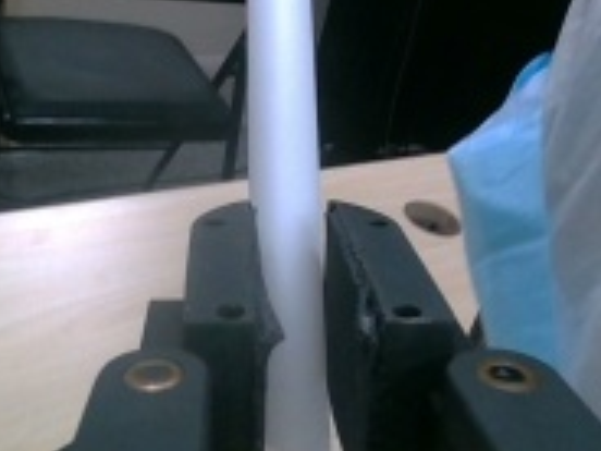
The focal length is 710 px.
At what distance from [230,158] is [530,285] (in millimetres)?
1169

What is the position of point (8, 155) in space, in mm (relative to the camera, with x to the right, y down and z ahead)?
(-707, -170, 1645)

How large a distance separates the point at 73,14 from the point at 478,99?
96.1 centimetres

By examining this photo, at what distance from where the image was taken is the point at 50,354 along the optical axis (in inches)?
14.26

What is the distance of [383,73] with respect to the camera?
1.80 meters

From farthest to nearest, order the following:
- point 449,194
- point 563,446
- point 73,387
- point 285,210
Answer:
1. point 449,194
2. point 73,387
3. point 285,210
4. point 563,446

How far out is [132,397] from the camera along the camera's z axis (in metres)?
0.07

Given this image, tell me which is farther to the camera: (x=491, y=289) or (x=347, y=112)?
(x=347, y=112)

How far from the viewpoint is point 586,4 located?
19.9 cm

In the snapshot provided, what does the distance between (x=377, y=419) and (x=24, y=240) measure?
396 mm

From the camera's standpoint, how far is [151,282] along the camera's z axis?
0.43 meters

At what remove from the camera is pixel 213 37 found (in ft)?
5.91

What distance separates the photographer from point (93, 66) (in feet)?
3.93

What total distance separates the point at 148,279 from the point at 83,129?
72.9 centimetres

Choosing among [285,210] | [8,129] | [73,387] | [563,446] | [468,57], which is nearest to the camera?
[563,446]

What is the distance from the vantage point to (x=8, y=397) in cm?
33.3

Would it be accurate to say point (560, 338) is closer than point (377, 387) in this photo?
No

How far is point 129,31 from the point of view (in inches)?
53.74

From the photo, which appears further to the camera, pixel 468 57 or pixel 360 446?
pixel 468 57

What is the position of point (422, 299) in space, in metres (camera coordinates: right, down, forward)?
(0.013, 0.008, 0.082)

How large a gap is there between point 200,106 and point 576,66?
3.469 ft

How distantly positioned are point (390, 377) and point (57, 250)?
1.277 ft

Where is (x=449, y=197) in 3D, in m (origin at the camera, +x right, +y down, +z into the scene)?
(0.126, -0.024, 0.630)
